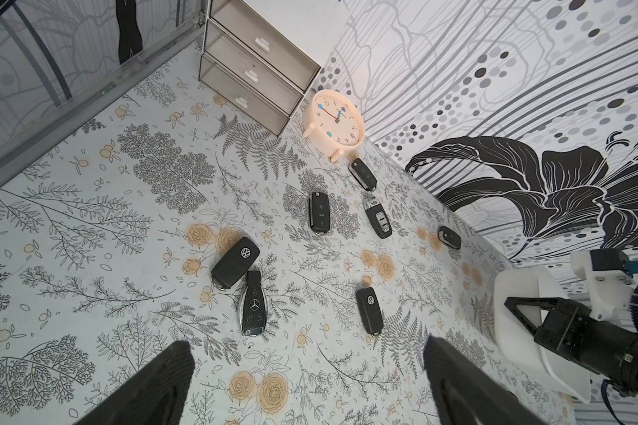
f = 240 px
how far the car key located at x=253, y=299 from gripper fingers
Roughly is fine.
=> approximately 23 centimetres
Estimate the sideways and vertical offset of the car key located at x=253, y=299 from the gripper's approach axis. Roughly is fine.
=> left 6 centimetres, down 14 centimetres
